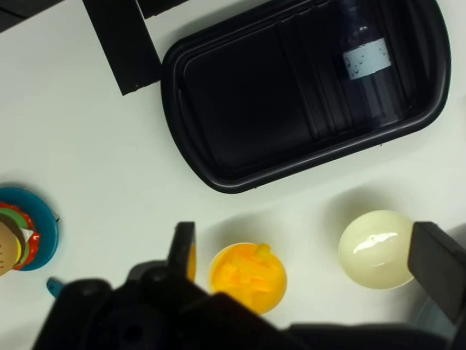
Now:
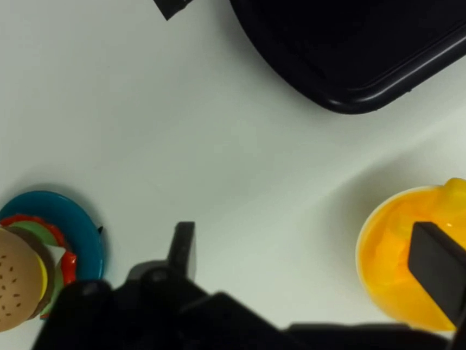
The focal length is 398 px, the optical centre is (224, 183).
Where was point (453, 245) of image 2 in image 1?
on the gripper
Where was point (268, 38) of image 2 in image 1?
[181, 138]
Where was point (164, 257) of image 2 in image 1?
[98, 243]
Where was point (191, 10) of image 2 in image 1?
[139, 93]
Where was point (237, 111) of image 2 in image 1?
[158, 166]
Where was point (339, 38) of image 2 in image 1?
[228, 138]
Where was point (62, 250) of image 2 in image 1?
[30, 232]
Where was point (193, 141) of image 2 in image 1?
[128, 177]
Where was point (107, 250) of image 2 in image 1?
[61, 234]
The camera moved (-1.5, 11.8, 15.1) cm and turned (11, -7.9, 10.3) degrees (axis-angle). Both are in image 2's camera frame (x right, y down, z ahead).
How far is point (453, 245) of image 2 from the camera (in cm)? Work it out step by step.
In image 1: it moves with the camera, so can't triangulate
Estimated depth ≈ 13.4 cm
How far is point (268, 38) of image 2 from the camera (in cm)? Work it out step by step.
In image 1: (181, 138)
Lens distortion: small
With the camera's turn undone = (181, 138) rotated by (-11, 7.9, -10.3) degrees = (236, 218)
Parallax in y = 218 − 38 = 180 px
Pixels from centre = 218 − 183 = 35 px
Depth = (focal length × move down − pixels from centre × move ahead) ÷ parallax = (398 × 11.8 − 35 × 15.1) ÷ 180 = (4696.4 − 528.5) ÷ 180 = 4167.9 ÷ 180 = 23.2 cm
